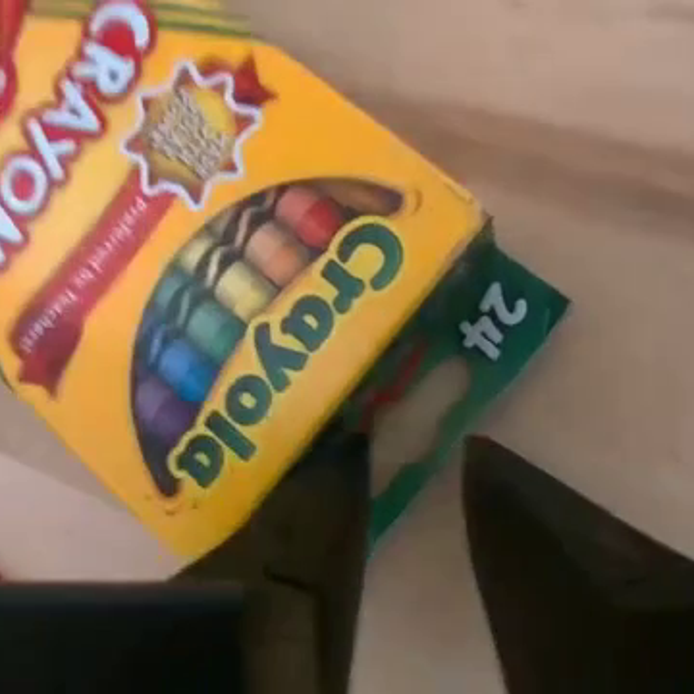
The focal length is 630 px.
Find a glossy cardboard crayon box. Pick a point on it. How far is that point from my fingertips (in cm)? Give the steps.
Where the fingertips would meet: at (428, 456), depth ≈ 10.9 cm
Glossy cardboard crayon box: at (178, 240), depth ≈ 9.0 cm
Forward = object depth − fingertip depth = 9.0 − 10.9 = -1.9 cm
Right of the fingertips ≈ -3.8 cm
Down from the fingertips ≈ -3.4 cm
Straight-line distance = √(forward² + right² + down²) = √((-1.9)² + (-3.8)² + (-3.4)²) = 5.4 cm
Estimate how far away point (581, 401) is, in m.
0.110
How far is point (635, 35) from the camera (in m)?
0.107
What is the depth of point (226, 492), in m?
0.087
